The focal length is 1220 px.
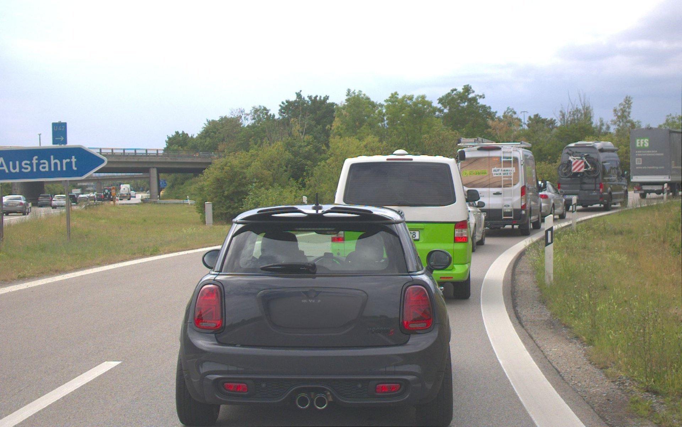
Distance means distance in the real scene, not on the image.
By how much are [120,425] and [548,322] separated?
303 inches

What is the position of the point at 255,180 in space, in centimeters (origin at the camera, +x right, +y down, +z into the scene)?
(-459, -157, 6676)

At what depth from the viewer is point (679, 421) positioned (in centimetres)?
821

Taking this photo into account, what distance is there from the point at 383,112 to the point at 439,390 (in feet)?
236

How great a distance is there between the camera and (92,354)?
11256 millimetres

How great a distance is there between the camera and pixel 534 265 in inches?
930

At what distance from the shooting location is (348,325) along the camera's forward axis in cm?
728

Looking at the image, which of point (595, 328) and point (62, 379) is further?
point (595, 328)

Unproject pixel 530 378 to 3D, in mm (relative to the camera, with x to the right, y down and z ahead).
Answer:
(1560, 1369, 9910)

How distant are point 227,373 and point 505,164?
26394mm

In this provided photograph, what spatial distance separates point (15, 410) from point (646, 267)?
61.1 ft

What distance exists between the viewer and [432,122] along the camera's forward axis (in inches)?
3135

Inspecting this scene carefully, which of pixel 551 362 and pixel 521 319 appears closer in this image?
pixel 551 362

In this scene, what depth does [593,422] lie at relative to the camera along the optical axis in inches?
317

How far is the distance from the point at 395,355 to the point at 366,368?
0.62ft

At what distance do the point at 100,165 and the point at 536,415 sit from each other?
27574 millimetres

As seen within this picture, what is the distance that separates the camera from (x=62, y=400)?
8.89m

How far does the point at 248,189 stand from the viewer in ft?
220

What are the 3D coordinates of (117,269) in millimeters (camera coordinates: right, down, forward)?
(-3933, 1069, 21637)

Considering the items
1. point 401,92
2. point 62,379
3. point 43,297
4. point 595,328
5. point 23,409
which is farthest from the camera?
point 401,92

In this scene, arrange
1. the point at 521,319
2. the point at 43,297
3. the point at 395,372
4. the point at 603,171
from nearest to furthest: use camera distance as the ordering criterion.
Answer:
the point at 395,372
the point at 521,319
the point at 43,297
the point at 603,171

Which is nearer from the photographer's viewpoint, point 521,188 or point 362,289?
point 362,289

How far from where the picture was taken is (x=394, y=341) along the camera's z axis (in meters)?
7.00
